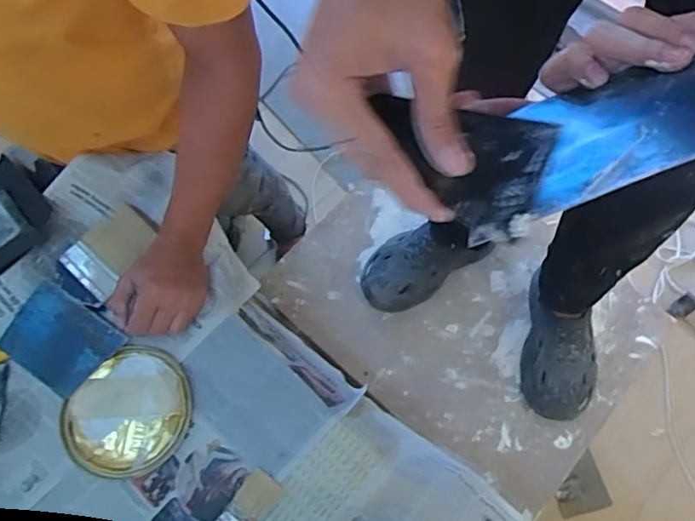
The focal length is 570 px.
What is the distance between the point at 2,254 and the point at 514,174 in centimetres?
73.2

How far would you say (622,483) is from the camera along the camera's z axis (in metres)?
1.42

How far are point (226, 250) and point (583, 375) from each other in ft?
1.93

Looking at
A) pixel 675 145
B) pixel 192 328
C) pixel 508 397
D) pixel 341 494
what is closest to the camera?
pixel 675 145

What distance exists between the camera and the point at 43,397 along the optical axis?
2.342ft

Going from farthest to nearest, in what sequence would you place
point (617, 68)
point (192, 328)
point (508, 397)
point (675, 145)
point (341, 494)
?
point (508, 397) > point (192, 328) > point (341, 494) > point (617, 68) > point (675, 145)

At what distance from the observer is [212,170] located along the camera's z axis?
0.70 m

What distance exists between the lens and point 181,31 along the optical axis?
0.61 meters

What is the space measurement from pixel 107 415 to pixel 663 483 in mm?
1358

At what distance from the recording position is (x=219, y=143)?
0.69 m

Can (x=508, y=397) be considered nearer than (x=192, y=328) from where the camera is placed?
No

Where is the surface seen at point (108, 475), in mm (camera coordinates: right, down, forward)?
(-276, 250, 680)

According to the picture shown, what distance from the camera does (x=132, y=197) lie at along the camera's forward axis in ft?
2.62

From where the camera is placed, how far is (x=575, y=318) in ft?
2.92

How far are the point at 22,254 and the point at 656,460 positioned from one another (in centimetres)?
148.4

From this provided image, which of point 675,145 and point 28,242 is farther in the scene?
point 28,242

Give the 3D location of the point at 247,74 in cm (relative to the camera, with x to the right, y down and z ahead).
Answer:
(-11.5, -21.5, 66.6)

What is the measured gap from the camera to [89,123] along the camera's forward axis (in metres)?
0.70

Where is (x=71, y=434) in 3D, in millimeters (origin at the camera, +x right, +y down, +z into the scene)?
(-328, 207, 699)

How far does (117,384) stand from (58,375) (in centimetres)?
7.2

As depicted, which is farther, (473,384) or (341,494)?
(473,384)

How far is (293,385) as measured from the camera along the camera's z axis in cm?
72.0

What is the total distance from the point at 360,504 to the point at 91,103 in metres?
0.55
